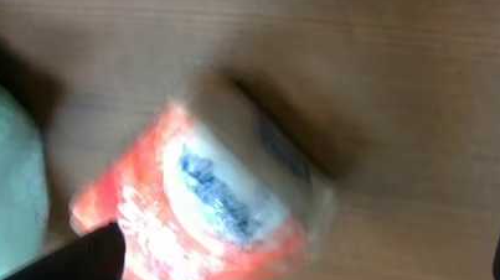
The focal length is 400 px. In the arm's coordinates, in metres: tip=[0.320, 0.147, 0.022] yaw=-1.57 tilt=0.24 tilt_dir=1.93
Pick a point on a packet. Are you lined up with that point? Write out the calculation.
Packet: at (215, 193)
Spot straight below the gripper: (335, 155)
Gap right in the picture ≈ -0.026 m
Gap up in the picture ≈ 0.003 m
Picture right, in the arm's axes = (cos(yaw), sin(yaw)) = (cos(-1.57), sin(-1.57)) = (0.001, -1.000)
Picture up, in the arm's axes = (-sin(yaw), cos(yaw)) = (1.000, 0.001)
Move = gap right × picture right + gap up × picture up = -0.026 × (0.001, -1.000) + 0.003 × (1.000, 0.001) = (0.003, 0.026) m
Goal = tip + move = (0.320, 0.147) + (0.003, 0.026) = (0.323, 0.173) m
Length of the move = √(0.003² + 0.026²) = 0.026 m
Lined up (within 0.02 m)? 0.026 ≥ 0.02, so no
